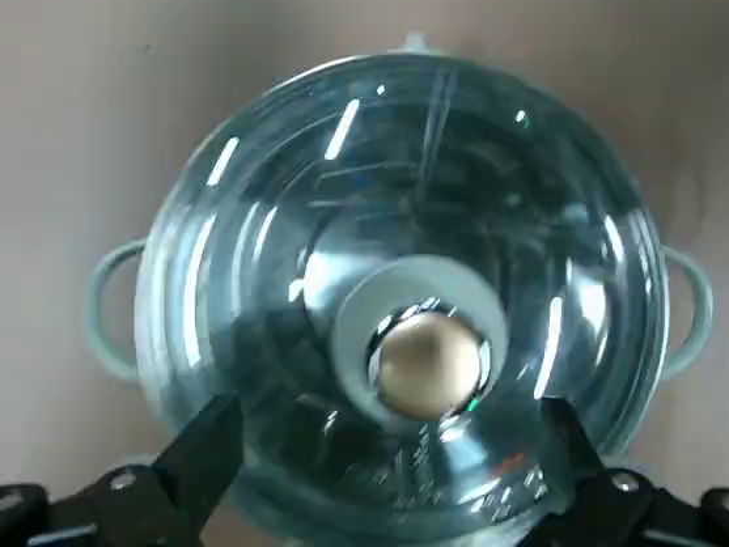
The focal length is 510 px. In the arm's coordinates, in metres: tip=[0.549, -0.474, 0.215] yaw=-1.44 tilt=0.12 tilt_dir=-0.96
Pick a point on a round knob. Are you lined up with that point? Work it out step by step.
Round knob: pixel (426, 361)
Where the gripper would land: (391, 378)
Error right in the image ≈ 0.012 m
Error up in the image ≈ 0.006 m
Image right, in the arm's axes = (cos(yaw), sin(yaw)) = (cos(-1.44), sin(-1.44)) = (0.130, -0.991)
Image up, in the arm's axes = (-sin(yaw), cos(yaw)) = (0.991, 0.130)
Move = error right * image right + error up * image up = 0.012 * (0.130, -0.991) + 0.006 * (0.991, 0.130) = (0.008, -0.011) m
New position = tip + move = (0.549, -0.474) + (0.008, -0.011) = (0.557, -0.485) m
Length of the move = sqrt(0.008^2 + (-0.011)^2) = 0.014 m
Lined up (within 0.02 m)? 0.014 < 0.02, so yes
